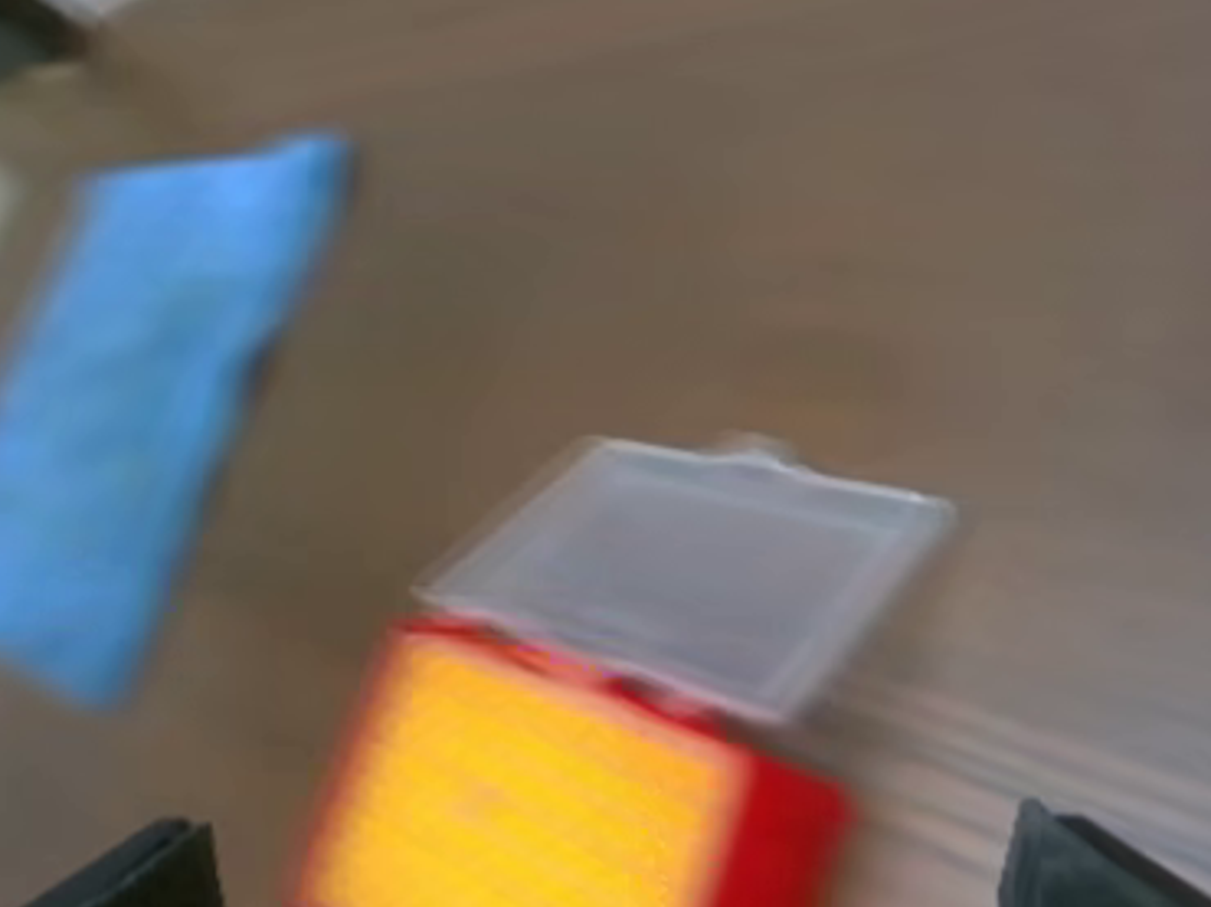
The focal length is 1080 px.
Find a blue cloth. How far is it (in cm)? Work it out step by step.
Pixel: (57, 532)
Opposite edges: (3, 661), (226, 158)
Size in pixels = sqrt((226 - 3)**2 + (661 - 158)**2) = 550 px
Physical size ~ 31.5 cm
Depth = focal length * physical size / size in pixels = 1080 * 31.5 / 550 = 61.9 cm
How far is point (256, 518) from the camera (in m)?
0.485
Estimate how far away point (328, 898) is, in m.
0.289
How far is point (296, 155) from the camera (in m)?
0.576
